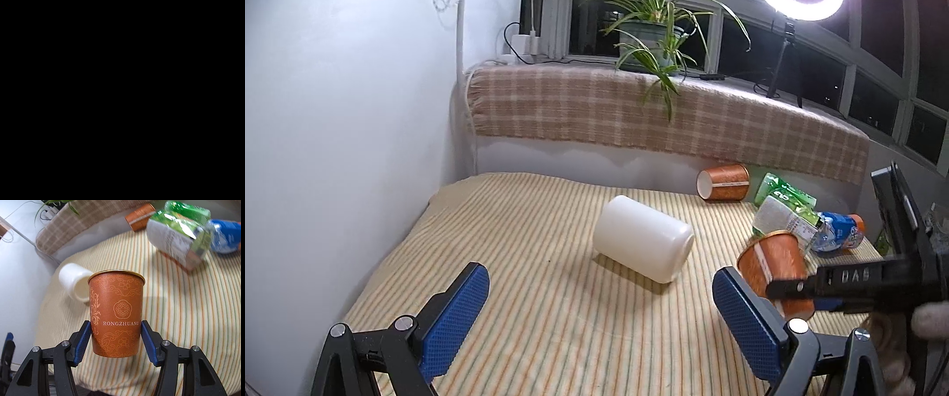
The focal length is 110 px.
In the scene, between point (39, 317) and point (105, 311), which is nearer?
point (105, 311)

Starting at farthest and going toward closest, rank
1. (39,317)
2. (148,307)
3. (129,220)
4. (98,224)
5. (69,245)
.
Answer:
(69,245), (39,317), (98,224), (129,220), (148,307)

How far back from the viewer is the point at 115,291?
0.096 m

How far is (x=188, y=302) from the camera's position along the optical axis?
13.9cm

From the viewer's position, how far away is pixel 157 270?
0.187 m

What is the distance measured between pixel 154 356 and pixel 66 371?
60mm

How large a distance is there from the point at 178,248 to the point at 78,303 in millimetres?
244

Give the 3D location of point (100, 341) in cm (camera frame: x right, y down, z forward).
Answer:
(-1.9, 4.2, 9.6)

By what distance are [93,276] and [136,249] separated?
0.176 meters

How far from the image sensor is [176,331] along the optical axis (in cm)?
13.2

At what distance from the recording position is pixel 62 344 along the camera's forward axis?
70 millimetres

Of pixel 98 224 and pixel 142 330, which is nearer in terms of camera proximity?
pixel 142 330

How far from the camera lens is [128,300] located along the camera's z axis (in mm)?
98

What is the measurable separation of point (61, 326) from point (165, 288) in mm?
269

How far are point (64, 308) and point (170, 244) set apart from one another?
300 millimetres

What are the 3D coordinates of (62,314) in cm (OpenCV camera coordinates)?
(-16.7, 4.9, 27.4)

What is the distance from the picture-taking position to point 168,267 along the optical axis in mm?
179

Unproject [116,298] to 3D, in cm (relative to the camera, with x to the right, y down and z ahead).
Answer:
(-0.4, 0.0, 9.6)

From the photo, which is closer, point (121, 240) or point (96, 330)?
point (96, 330)

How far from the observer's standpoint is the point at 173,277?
6.54 inches

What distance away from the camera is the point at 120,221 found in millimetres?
296

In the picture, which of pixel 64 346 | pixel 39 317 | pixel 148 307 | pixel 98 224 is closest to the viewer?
pixel 64 346

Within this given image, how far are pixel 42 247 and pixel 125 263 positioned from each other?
19.40 inches
